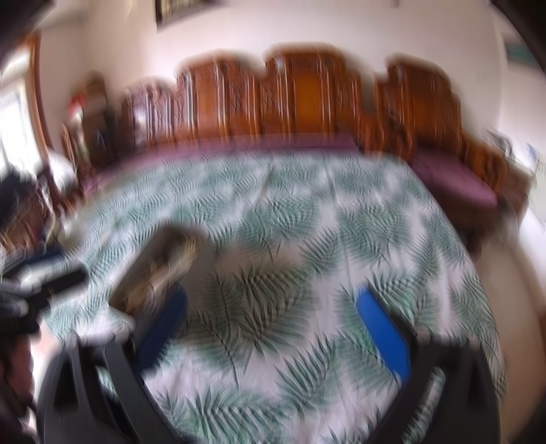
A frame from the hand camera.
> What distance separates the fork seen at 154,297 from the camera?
27.9 cm
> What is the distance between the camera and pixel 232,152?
113.9 cm
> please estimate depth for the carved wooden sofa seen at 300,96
115.0 cm
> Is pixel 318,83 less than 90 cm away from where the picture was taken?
No
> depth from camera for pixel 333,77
104.0 cm
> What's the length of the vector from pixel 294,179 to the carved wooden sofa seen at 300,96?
92.8 cm
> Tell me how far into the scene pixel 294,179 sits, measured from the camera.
58.1 cm
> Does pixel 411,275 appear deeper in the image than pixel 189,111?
No
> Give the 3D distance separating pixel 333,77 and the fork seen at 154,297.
144.2 cm
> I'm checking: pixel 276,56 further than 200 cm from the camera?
No
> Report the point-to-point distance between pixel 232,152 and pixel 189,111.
63.2 cm
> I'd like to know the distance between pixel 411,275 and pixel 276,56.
143.6 cm
